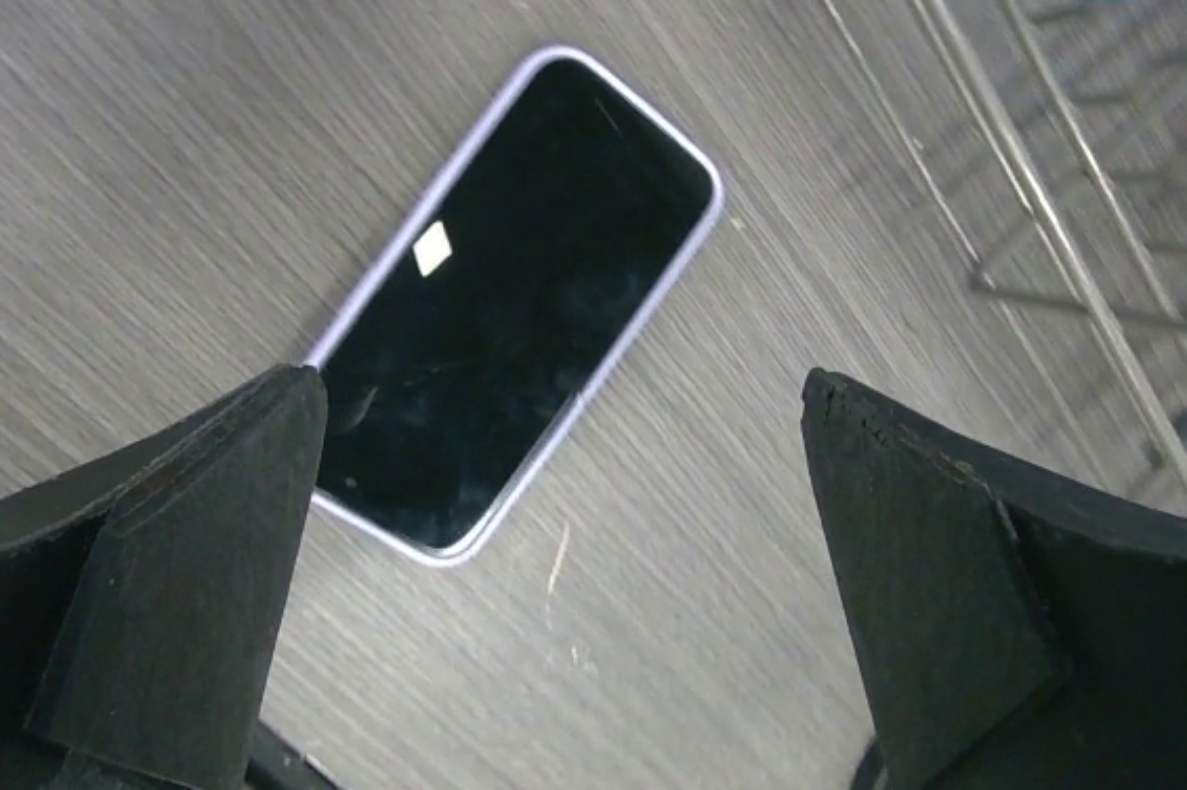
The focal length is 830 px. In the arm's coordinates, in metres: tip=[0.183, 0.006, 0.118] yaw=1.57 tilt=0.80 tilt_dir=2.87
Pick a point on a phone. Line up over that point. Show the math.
Phone: pixel (524, 274)
Going straight down, the gripper lands at: (473, 318)
Offset right in the image ~ 0.016 m
Offset up in the image ~ 0.013 m
Image right, in the arm's axes = (cos(yaw), sin(yaw)) = (cos(1.57), sin(1.57)) = (0.001, 1.000)
Image up, in the arm's axes = (-sin(yaw), cos(yaw)) = (-1.000, 0.001)
Move = offset right * image right + offset up * image up = 0.016 * (0.001, 1.000) + 0.013 * (-1.000, 0.001) = (-0.013, 0.016) m
New position = tip + move = (0.183, 0.006) + (-0.013, 0.016) = (0.170, 0.022) m
Distance to move = sqrt((-0.013)**2 + 0.016**2) = 0.021 m
Lined up to begin with (within 0.02 m)? 0.021 >= 0.02, so no
